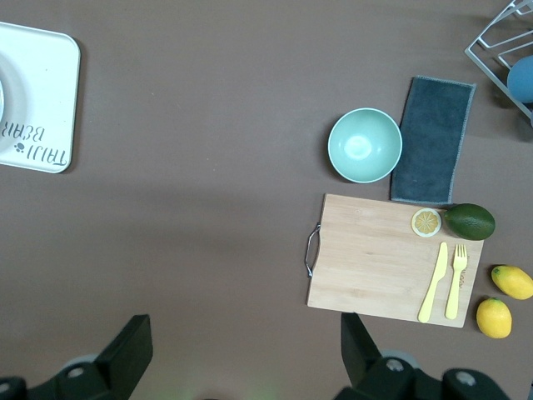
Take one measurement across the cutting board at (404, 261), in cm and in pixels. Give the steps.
True size ≈ 32.1 cm
Edge pixels: (318, 249), (476, 271)
Apparent size = √((476 - 318)² + (271 - 249)²) = 160 px
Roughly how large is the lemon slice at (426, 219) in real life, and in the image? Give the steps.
True size ≈ 5.6 cm
Edge pixels: (426, 208), (426, 237)
Apparent size = 237 - 208 = 29 px
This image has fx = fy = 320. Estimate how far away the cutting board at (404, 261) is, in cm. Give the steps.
Distance = focal length × true size / apparent size = 320 × 32.1 / 160 = 64.2 cm
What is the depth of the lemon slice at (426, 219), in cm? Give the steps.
Distance = focal length × true size / apparent size = 320 × 5.6 / 29 = 61.8 cm
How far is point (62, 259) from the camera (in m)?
0.667
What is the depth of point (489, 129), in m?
0.614
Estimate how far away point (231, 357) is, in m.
0.689
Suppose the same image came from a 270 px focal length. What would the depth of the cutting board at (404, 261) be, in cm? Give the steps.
Distance = focal length × true size / apparent size = 270 × 32.1 / 160 = 54.2 cm
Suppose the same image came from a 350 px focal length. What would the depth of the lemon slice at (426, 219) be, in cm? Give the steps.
Distance = focal length × true size / apparent size = 350 × 5.6 / 29 = 67.6 cm
